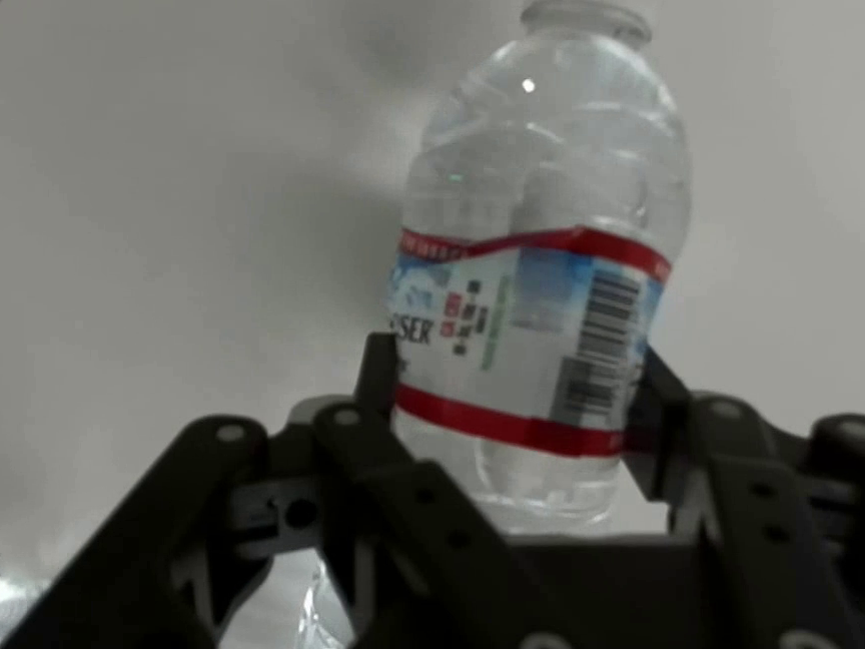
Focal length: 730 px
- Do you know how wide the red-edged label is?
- 0.051 meters.
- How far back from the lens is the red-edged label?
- 0.139 meters.
